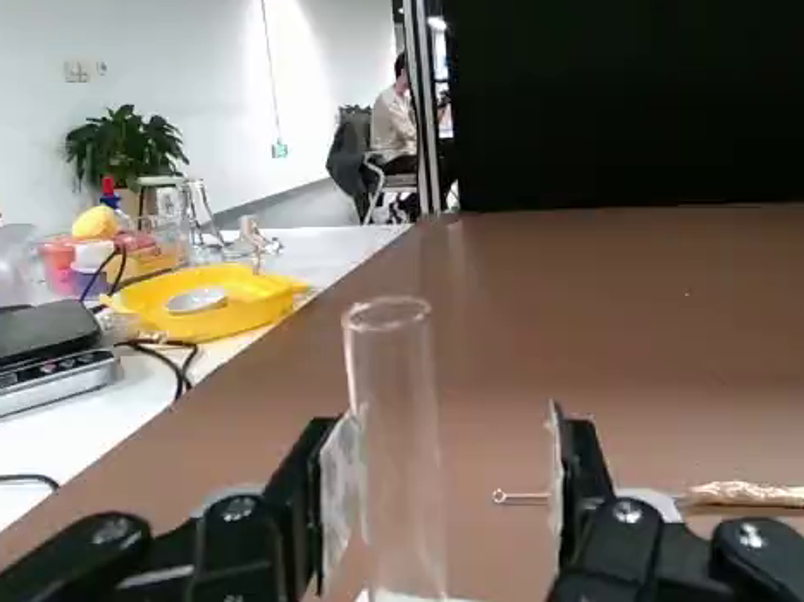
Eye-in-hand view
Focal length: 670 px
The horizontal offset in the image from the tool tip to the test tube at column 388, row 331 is 1.4 centimeters to the left.
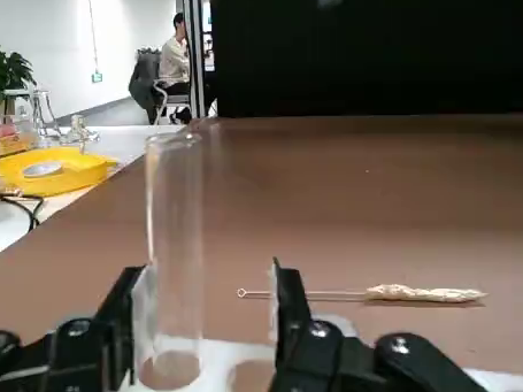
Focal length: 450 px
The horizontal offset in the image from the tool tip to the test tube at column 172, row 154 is 1.5 centimeters to the left.
